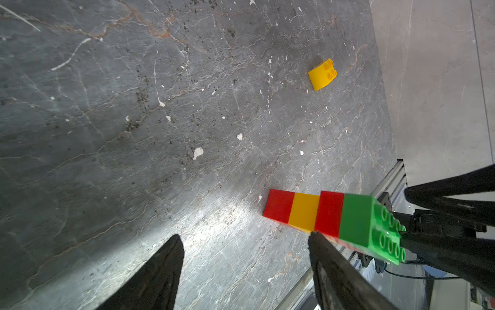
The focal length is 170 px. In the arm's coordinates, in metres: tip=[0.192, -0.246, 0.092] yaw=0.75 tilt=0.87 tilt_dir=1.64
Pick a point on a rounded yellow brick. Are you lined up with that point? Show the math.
Rounded yellow brick: at (321, 74)
Where the gripper would land if lowered straight down: (195, 220)
Offset right in the image: about 0.189 m
Offset up in the image: about 0.189 m
Image right, in the arm's axes = (cos(yaw), sin(yaw)) = (cos(0.75), sin(0.75)) = (0.732, 0.682)
Image up, in the arm's axes = (-sin(yaw), cos(yaw)) = (-0.682, 0.732)
Move = offset right * image right + offset up * image up = 0.189 * (0.732, 0.682) + 0.189 * (-0.682, 0.732) = (0.009, 0.267) m
Goal = tip + move = (0.192, -0.246) + (0.009, 0.267) = (0.201, 0.021) m
Distance to move = sqrt(0.009^2 + 0.267^2) = 0.267 m
Lined up (within 0.02 m)? 0.267 >= 0.02, so no
